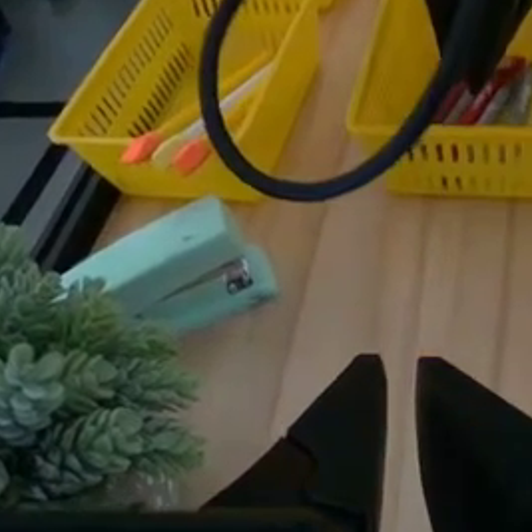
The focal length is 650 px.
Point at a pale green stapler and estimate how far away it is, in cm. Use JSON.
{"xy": [184, 273], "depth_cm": 28.3}
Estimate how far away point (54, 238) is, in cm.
34.0
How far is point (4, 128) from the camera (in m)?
1.86
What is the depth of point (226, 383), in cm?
29.1
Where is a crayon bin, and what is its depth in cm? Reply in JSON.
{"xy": [473, 162], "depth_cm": 29.8}
